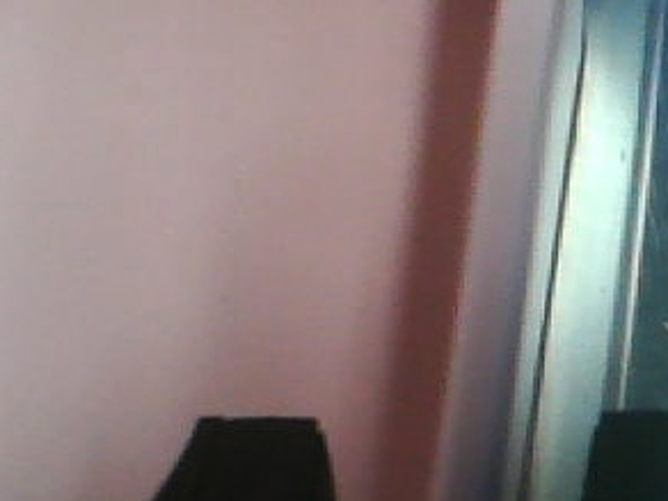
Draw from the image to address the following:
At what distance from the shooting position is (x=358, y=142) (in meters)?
0.182

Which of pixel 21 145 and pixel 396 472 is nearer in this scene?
pixel 396 472

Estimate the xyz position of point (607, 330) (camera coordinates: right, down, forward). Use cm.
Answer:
(4.5, 1.3, 18.4)

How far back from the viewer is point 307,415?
0.179 meters

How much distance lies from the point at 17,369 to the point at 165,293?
0.090ft

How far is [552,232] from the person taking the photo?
0.196 m

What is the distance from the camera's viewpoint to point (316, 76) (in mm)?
185

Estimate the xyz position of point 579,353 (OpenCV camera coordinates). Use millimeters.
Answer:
(41, 17, 188)

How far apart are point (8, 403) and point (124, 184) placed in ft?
0.131

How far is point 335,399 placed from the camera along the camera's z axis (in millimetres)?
178

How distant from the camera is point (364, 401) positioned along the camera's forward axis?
0.177 m

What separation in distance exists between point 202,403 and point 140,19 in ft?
0.213

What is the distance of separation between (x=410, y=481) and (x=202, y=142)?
64mm

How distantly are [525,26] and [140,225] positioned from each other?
105mm

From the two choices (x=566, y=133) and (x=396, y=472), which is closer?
(x=396, y=472)

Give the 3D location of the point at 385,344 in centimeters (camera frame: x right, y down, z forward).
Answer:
(0.8, 1.5, 17.7)

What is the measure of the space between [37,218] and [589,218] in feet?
0.302

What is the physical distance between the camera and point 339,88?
0.184m

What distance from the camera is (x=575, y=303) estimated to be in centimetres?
19.0

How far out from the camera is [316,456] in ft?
0.328
